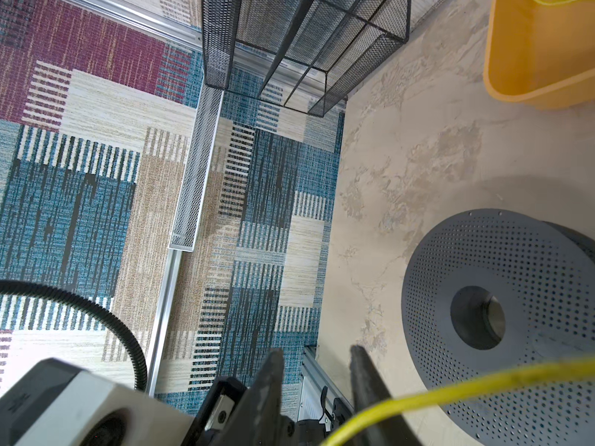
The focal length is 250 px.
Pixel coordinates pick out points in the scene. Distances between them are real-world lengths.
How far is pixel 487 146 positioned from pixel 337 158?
531 millimetres

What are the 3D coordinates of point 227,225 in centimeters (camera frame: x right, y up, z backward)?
(-18.8, -0.7, -70.4)

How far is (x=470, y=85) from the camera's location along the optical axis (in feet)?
1.131

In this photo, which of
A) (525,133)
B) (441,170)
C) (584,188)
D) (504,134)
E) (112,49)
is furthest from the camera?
(112,49)

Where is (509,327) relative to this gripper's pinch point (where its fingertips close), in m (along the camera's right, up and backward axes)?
(0.176, -0.035, -0.108)

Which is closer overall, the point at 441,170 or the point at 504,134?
the point at 504,134

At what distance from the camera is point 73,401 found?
0.096 meters

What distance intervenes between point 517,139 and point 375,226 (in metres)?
0.278

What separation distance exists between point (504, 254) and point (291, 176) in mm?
606

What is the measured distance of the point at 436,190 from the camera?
0.376m

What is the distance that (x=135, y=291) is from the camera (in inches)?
25.07

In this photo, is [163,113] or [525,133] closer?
[525,133]

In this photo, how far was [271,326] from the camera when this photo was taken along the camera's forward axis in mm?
741

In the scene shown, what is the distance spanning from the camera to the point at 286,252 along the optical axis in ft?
2.480

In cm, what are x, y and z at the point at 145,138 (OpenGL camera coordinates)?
(-36.9, 19.4, -64.8)

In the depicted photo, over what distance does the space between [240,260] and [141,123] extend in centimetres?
39.9

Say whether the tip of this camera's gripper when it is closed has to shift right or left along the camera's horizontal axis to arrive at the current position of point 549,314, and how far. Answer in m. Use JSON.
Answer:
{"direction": "right", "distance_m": 0.187}

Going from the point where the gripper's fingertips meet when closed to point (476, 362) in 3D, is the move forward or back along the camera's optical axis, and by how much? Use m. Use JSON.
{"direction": "forward", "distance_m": 0.130}

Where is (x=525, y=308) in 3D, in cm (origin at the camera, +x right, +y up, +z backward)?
(18.8, -6.6, -19.3)

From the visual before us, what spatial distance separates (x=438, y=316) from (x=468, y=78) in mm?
322

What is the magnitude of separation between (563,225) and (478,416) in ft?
0.620

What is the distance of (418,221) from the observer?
402 millimetres

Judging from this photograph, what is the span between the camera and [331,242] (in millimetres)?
699

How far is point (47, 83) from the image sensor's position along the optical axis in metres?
0.589

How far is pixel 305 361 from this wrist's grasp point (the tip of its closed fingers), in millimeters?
725

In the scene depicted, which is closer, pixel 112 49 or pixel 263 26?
pixel 263 26

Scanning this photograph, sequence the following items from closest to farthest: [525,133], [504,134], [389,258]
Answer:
[525,133] < [504,134] < [389,258]
